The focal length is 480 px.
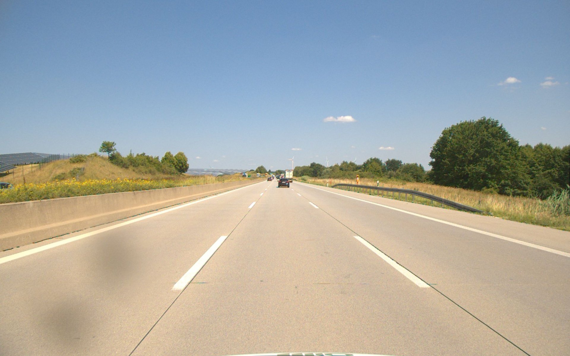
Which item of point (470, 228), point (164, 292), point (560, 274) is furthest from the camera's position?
point (470, 228)

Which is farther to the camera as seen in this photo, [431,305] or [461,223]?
[461,223]

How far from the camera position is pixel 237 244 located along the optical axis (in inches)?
423

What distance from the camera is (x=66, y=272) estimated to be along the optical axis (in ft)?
24.9

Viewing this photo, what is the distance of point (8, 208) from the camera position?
10.1 metres

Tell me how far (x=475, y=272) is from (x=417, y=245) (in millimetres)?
3004

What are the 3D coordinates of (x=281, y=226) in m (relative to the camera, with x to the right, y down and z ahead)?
(-0.25, 1.52, 14.91)

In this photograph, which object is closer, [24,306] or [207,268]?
[24,306]

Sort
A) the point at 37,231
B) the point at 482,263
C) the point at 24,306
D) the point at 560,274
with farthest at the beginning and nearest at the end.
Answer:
the point at 37,231 > the point at 482,263 > the point at 560,274 > the point at 24,306

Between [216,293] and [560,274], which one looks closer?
[216,293]

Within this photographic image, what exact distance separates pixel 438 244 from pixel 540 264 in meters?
2.92

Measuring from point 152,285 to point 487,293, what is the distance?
4.55m

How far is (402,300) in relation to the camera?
6.00 meters

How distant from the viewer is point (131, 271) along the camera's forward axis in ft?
25.3

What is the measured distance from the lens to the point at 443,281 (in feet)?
23.4

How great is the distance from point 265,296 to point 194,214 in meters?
13.8

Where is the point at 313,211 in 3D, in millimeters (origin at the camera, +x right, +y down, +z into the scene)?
(1059, 1556, 21335)

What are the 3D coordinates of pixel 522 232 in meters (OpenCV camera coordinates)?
(6.77, 1.57, 13.91)

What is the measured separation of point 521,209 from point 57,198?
19049 mm

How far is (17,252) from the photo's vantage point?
955 cm

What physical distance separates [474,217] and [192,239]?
39.8ft

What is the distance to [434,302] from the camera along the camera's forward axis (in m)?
5.93

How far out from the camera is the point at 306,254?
373 inches
